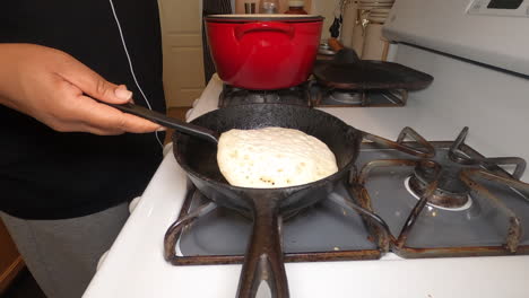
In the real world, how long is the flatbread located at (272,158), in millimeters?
174 mm
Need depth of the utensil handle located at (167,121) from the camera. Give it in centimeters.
50.0 cm
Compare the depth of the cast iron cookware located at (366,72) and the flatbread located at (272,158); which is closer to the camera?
the flatbread
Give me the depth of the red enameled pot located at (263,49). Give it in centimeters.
71.7 cm
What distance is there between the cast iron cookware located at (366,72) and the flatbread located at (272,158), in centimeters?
45.8 cm
